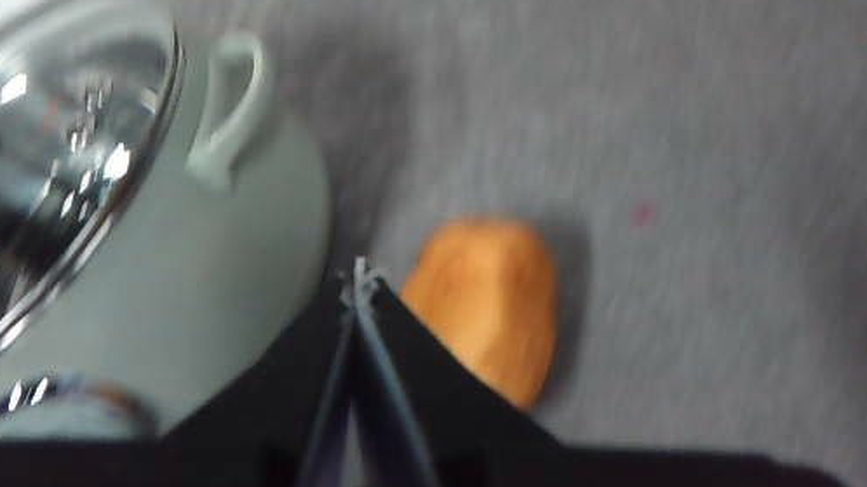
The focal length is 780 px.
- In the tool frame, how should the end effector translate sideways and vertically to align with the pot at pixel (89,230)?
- It's 10.5 cm to the left and 6.9 cm down.
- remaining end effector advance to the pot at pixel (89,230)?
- Approximately 15.4 cm.
